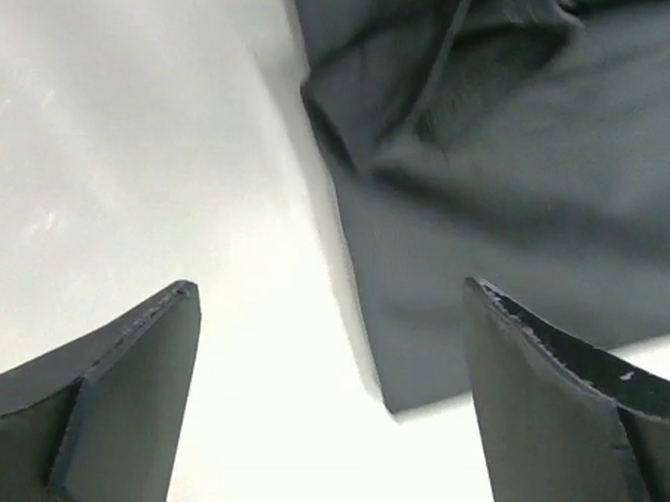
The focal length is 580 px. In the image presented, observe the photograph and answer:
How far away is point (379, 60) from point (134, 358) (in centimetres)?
13.9

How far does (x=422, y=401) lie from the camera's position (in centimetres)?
27.3

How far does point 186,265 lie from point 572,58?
0.540ft

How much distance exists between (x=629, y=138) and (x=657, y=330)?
104mm

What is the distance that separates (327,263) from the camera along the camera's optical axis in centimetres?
23.3

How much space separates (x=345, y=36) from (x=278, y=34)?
0.075 feet

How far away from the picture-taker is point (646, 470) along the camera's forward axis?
6.3cm

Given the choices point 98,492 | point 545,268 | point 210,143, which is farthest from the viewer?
point 545,268

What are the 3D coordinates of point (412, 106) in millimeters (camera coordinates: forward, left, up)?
(209, -28, 53)

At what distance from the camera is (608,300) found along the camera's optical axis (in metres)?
0.271

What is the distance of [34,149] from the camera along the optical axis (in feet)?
0.630

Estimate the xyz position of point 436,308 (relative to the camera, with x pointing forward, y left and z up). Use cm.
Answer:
(25.3, -4.3, -2.4)

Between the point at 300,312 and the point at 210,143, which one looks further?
the point at 300,312

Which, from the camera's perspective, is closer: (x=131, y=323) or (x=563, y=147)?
(x=131, y=323)

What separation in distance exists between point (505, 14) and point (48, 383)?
0.590 feet

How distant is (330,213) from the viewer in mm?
224

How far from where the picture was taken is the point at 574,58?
0.700 ft

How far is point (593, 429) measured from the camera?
7.6 cm

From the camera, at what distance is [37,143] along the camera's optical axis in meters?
0.192

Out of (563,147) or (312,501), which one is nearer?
(563,147)

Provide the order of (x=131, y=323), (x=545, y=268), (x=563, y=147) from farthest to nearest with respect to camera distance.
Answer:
(x=545, y=268) > (x=563, y=147) > (x=131, y=323)

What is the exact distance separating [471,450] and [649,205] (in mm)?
144

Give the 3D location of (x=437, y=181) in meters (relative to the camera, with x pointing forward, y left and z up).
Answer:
(0.227, -0.040, 0.027)
